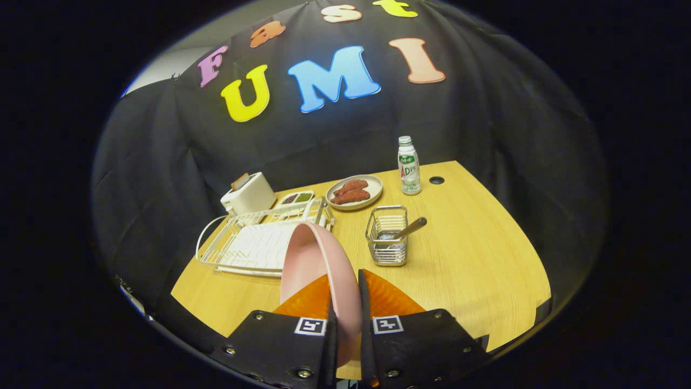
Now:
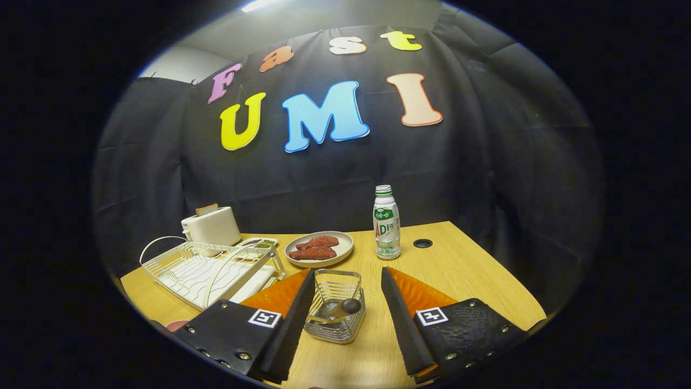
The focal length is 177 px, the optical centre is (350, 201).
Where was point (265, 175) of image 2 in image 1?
[287, 137]
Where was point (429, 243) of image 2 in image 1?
[442, 180]
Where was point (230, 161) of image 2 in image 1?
[246, 131]
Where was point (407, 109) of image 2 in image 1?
[412, 69]
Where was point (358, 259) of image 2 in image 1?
[388, 196]
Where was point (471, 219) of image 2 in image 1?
[474, 161]
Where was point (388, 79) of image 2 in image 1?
[390, 42]
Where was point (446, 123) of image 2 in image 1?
[449, 81]
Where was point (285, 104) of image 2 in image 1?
[291, 71]
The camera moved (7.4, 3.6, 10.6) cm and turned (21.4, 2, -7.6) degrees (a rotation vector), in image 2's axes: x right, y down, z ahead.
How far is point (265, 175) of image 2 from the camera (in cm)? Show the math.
Same point in image 1: (287, 137)
Lens distortion: too large to triangulate
Estimated depth ≈ 67.1 cm
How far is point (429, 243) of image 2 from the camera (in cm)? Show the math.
Same point in image 1: (442, 180)
Lens distortion: too large to triangulate
Estimated depth ≈ 43.3 cm
